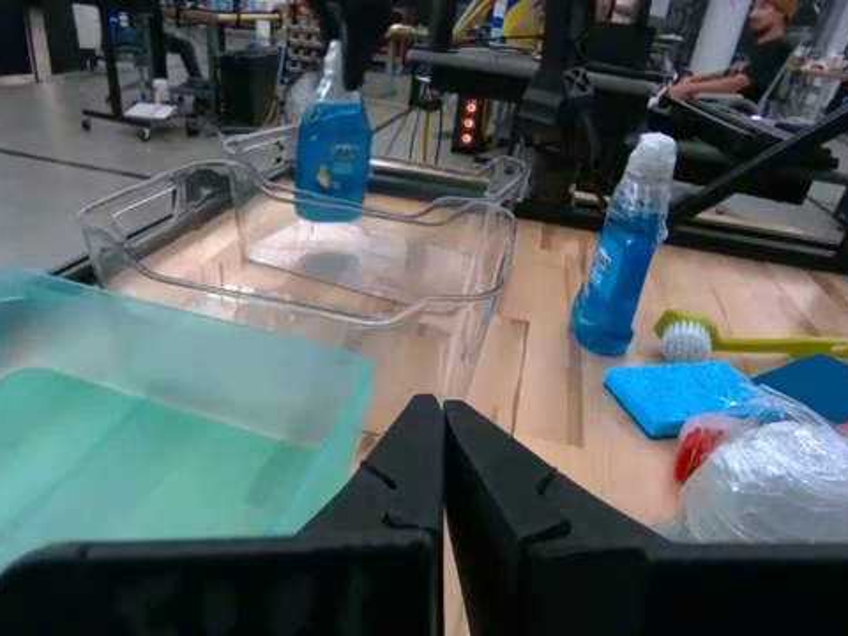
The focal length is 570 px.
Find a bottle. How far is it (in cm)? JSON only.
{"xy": [605, 310], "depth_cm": 44.8}
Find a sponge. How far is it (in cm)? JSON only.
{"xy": [663, 391], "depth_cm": 40.1}
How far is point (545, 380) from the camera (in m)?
0.433
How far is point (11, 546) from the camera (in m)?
0.270
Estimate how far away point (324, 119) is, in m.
0.522
